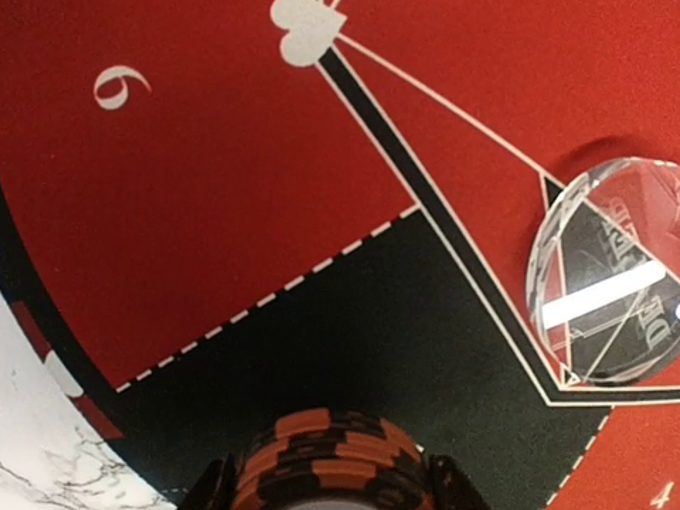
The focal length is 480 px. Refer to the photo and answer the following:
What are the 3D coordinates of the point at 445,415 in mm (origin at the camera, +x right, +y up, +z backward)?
(28, -42, -119)

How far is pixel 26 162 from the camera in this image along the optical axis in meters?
0.096

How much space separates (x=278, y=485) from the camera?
0.073 m

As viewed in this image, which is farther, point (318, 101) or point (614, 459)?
point (614, 459)

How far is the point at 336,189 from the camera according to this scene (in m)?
0.103

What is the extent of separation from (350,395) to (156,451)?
5.6 centimetres

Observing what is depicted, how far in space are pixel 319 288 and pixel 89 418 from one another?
74mm

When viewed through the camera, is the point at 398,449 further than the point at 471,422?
No

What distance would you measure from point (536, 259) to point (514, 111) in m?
0.035

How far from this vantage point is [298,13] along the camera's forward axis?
0.092m

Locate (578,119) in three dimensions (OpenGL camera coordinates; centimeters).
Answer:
(5.7, 3.2, -10.2)

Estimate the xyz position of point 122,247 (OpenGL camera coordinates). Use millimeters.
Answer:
(-50, 1, -103)

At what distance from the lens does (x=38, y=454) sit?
0.120 metres

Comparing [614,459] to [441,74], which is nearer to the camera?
[441,74]

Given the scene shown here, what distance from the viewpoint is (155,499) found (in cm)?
12.5

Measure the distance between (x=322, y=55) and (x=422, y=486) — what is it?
0.286ft

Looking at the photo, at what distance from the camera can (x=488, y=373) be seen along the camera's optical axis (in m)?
0.117

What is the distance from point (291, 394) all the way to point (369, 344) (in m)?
0.023

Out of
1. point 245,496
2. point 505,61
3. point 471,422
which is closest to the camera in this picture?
point 245,496

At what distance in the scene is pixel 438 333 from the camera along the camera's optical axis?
0.113 meters

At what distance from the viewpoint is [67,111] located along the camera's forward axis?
94 mm

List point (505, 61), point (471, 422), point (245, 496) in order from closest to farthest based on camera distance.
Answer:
point (245, 496), point (505, 61), point (471, 422)

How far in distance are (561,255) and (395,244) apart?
4.0 centimetres
